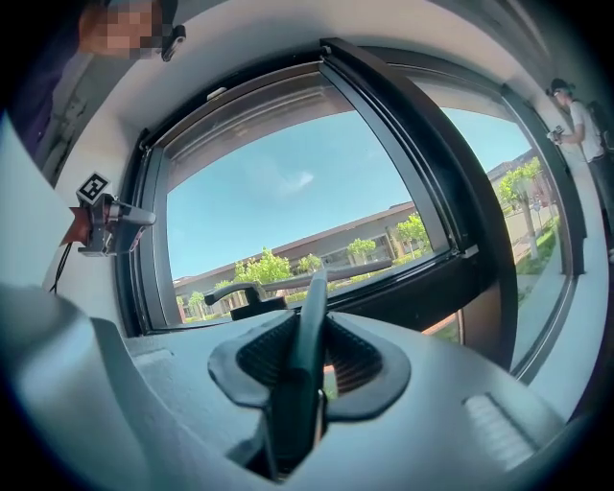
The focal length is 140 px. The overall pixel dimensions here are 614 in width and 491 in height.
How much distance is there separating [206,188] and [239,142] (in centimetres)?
18.7

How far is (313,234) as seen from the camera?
0.34m

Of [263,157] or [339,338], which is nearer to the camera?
[339,338]

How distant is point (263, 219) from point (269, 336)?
326mm

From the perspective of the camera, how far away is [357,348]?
0.07 meters

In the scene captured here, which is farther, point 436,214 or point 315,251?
point 315,251

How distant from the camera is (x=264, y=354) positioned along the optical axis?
66 mm

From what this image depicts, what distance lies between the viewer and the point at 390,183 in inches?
12.21

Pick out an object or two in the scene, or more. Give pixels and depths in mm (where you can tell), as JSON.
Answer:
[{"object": "blade", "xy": [337, 276]}, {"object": "handle", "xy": [309, 327], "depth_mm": 96}]

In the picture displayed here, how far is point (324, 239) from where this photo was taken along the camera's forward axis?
333 mm

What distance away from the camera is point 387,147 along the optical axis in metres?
0.27

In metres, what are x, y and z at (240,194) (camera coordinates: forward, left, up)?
(0.378, 0.195, 0.141)

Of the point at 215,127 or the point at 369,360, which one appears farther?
the point at 215,127

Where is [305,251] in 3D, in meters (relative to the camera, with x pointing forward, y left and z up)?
(0.336, 0.009, -0.018)

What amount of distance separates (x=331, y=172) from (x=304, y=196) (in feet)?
0.30

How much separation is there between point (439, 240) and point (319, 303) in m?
0.28

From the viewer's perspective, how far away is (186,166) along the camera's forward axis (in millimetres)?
427

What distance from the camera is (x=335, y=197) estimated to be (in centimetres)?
33.5
